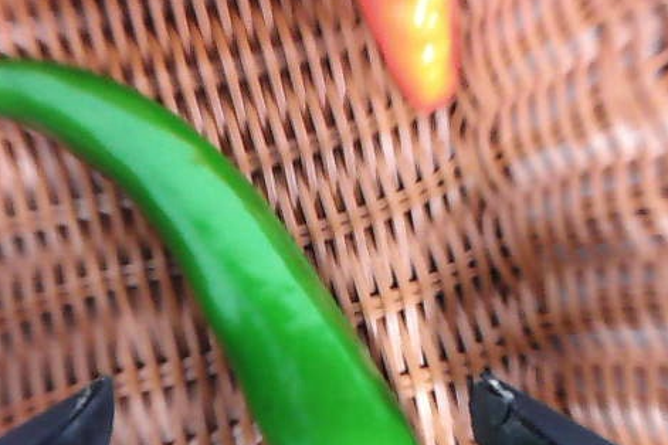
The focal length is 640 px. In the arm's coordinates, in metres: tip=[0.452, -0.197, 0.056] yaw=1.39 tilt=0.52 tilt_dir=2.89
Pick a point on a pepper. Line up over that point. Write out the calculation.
Pepper: at (241, 288)
Spot straight below the gripper: (295, 397)
Offset right in the image ≈ -0.011 m
Offset up in the image ≈ 0.022 m
Image right, in the arm's axes = (cos(yaw), sin(yaw)) = (cos(1.39), sin(1.39)) = (0.180, 0.984)
Image up, in the arm's axes = (-sin(yaw), cos(yaw)) = (-0.984, 0.180)
Move = offset right × image right + offset up × image up = -0.011 × (0.180, 0.984) + 0.022 × (-0.984, 0.180) = (-0.024, -0.007) m
Target = tip + move = (0.452, -0.197) + (-0.024, -0.007) = (0.428, -0.204) m
Distance to move = √((-0.024)² + (-0.007)²) = 0.025 m
Lined up before moving (within 0.02 m)? 0.025 ≥ 0.02, so no
